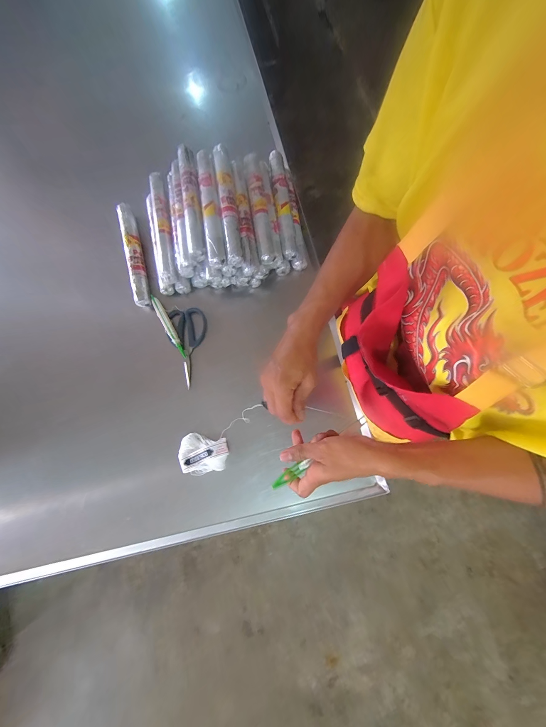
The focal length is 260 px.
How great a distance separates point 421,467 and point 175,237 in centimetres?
64.7

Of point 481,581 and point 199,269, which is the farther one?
point 481,581

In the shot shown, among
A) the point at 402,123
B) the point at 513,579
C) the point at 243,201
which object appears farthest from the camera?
the point at 513,579

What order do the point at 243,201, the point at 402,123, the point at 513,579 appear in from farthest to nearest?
the point at 513,579, the point at 243,201, the point at 402,123

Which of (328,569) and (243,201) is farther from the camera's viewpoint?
(328,569)

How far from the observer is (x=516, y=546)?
3.726ft

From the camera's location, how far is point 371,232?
0.368 metres

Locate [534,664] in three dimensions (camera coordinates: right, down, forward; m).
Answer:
(1.142, 1.320, 1.131)

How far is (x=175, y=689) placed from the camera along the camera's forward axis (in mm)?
1099

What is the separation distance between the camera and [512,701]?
116.3 cm

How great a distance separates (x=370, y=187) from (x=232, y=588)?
1.567 metres

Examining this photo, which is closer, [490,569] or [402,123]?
[402,123]

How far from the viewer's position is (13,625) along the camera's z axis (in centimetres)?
109.8

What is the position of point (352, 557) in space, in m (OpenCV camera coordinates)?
(0.375, 0.918, 1.226)

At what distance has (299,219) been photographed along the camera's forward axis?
644 millimetres

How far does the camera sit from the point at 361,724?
1.123 meters

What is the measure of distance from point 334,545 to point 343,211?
81.99 inches

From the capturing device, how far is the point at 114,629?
1.140 meters

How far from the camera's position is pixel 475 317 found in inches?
9.18

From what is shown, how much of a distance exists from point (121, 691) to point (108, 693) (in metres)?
0.053

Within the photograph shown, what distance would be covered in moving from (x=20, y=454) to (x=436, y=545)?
1.607 meters

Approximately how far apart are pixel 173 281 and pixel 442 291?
53.5cm

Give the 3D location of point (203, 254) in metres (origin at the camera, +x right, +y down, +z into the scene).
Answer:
(-0.144, -0.228, 0.538)
